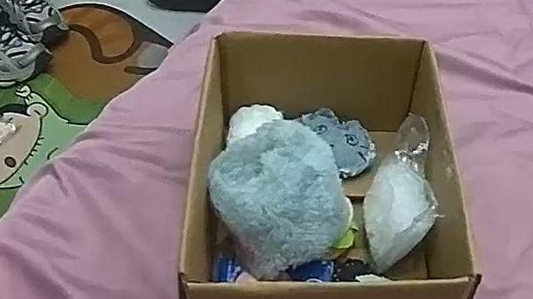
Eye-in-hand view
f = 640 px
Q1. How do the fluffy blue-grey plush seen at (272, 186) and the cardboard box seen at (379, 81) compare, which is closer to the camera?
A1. fluffy blue-grey plush

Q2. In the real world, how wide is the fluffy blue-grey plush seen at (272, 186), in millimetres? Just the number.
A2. 74

